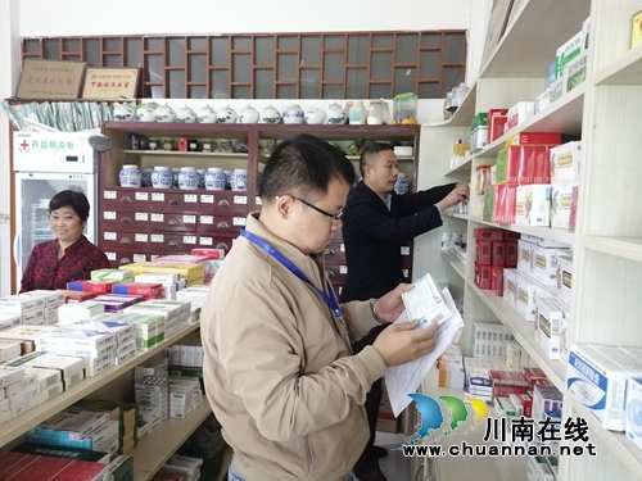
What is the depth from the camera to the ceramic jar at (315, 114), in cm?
321.1
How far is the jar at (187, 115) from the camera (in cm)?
334.6
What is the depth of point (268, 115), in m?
3.189
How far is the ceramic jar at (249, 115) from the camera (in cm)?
327.8
